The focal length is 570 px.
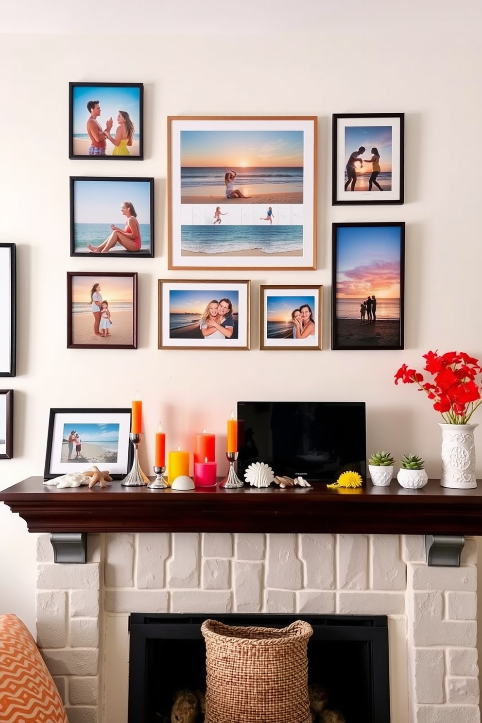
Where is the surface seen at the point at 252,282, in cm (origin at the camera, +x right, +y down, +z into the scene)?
(4, -28, 198)

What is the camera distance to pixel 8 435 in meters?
1.96

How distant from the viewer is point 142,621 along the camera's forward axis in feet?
6.11

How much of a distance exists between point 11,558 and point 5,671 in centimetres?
50

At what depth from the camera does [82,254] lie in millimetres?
1973

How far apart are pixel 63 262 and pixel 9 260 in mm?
184

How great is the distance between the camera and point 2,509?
6.48 feet

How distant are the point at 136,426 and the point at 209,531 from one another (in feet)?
1.34

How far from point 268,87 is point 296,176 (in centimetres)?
32

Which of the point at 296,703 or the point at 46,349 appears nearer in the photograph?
the point at 296,703

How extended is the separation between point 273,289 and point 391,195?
0.52 m

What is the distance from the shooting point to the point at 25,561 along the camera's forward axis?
1.97 m

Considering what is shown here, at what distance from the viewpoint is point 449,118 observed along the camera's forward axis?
197cm

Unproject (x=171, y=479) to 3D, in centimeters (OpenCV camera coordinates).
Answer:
(-22, 38, 185)

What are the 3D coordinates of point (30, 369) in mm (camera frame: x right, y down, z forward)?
(-734, 26, 1991)

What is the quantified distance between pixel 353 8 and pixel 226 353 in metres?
1.21

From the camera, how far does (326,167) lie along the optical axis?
6.52 ft

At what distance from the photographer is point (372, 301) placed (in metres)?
1.96

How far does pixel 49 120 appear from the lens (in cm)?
199
